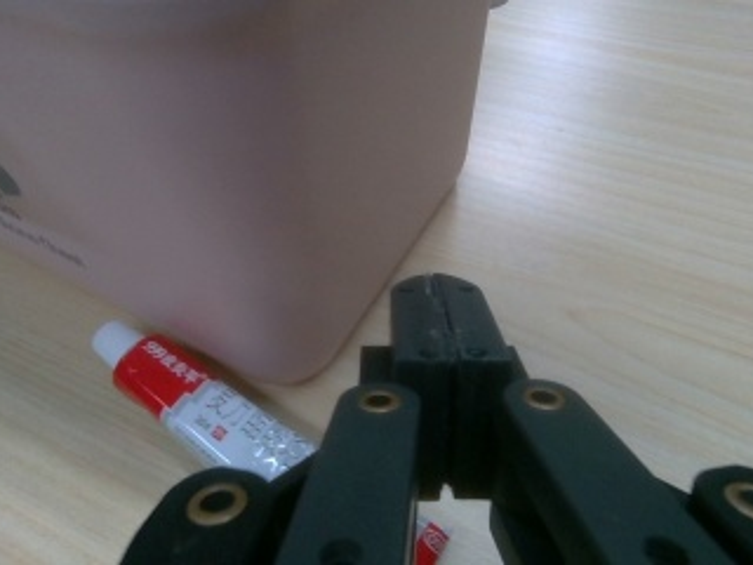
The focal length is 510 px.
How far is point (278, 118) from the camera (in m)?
0.102
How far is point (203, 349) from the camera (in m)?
0.174
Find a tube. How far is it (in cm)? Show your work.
Pixel: (205, 408)
Edge pixels: (174, 434), (215, 377)
Apparent size = √((215 − 174)² + (434 − 377)²) = 70 px
Actual size ≈ 2.0 cm
Distance from the camera = focal length × actual size ÷ apparent size = 510 × 2.0 ÷ 70 = 14.6 cm
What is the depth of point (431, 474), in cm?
8.0
